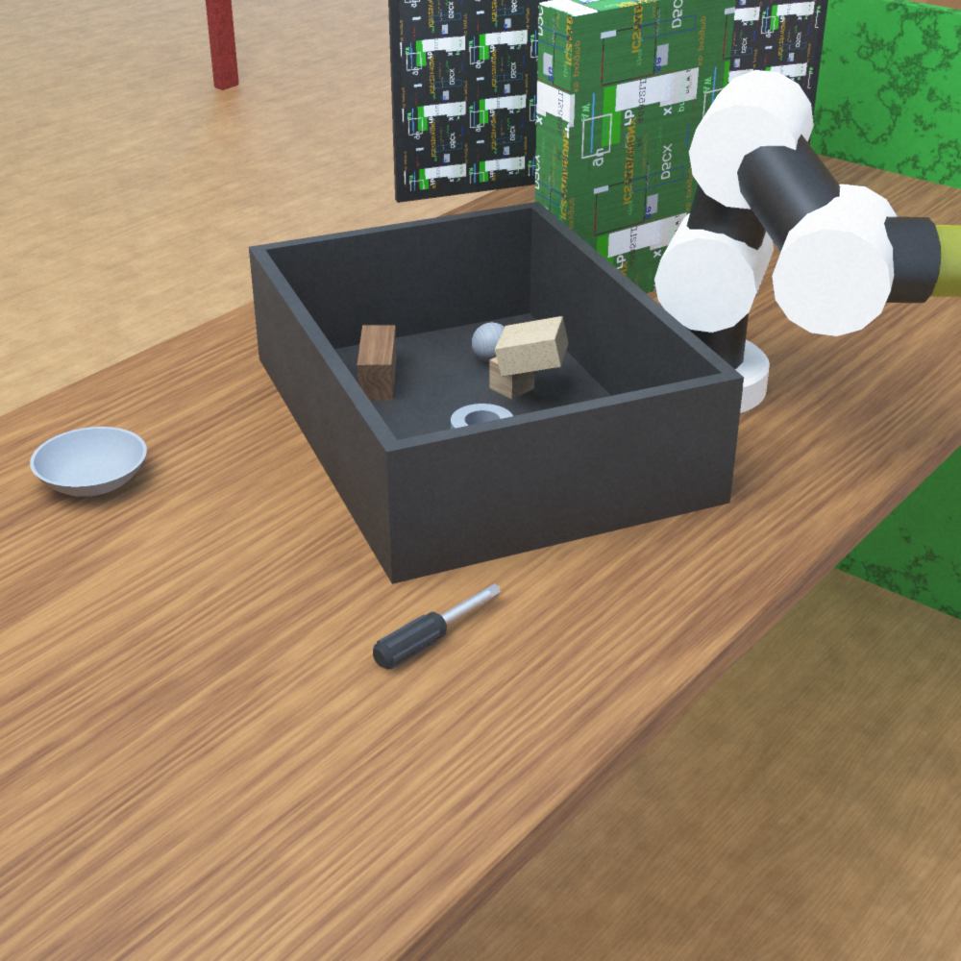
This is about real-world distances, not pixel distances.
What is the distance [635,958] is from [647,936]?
34mm

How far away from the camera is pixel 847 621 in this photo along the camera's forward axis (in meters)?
2.075

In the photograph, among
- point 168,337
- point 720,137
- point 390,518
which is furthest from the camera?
point 168,337

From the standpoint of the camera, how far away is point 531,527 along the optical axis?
113.2 cm

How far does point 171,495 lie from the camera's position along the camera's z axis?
1213mm

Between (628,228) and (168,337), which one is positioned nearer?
(628,228)

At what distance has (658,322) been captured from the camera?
122.8 cm

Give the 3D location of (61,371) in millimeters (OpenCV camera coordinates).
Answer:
(-795, -207, 2714)

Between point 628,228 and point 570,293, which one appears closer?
point 570,293

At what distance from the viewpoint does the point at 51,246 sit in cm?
320.8

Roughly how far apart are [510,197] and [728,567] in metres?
0.792

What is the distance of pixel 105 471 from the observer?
1.237m

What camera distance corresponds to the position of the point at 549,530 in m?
1.141

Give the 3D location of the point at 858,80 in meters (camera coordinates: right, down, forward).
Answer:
(0.482, -0.511, 1.828)

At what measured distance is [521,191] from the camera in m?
1.795

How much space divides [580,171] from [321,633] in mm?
593

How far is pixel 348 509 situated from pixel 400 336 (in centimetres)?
31.2
